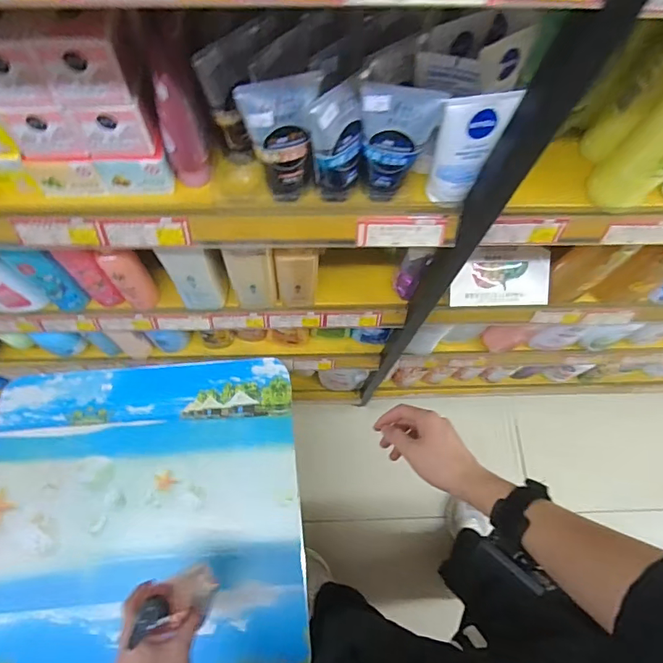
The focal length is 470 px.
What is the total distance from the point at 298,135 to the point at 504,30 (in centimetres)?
22.9

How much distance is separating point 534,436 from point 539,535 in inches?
46.47

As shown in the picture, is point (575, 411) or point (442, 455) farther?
point (575, 411)

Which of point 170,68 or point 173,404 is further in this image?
point 173,404

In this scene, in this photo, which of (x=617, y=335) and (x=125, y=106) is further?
(x=617, y=335)

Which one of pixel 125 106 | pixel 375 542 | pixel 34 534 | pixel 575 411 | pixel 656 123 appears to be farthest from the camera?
pixel 575 411

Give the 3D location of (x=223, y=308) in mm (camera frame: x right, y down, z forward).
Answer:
(-179, -37, 759)

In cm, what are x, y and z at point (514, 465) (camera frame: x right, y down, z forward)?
(58.7, 43.2, 152.0)

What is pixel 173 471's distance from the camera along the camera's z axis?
0.930 metres

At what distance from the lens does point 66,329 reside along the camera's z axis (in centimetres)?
77.9

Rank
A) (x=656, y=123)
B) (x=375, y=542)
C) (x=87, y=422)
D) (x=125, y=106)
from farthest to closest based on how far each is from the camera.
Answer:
1. (x=375, y=542)
2. (x=87, y=422)
3. (x=656, y=123)
4. (x=125, y=106)

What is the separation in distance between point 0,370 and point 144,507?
490 mm

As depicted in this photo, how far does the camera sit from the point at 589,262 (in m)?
0.725

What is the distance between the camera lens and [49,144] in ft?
1.432

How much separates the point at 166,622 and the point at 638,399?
1.541 meters

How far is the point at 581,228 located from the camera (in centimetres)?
55.2

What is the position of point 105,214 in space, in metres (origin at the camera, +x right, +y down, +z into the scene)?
(-0.246, -0.127, 0.499)

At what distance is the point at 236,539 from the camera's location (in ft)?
2.922

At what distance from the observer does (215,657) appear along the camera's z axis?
31.78 inches

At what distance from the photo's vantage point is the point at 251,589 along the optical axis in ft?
2.819

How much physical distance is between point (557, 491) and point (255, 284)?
1312 mm

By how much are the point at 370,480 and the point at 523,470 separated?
52.2 centimetres

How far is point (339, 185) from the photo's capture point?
19.83 inches
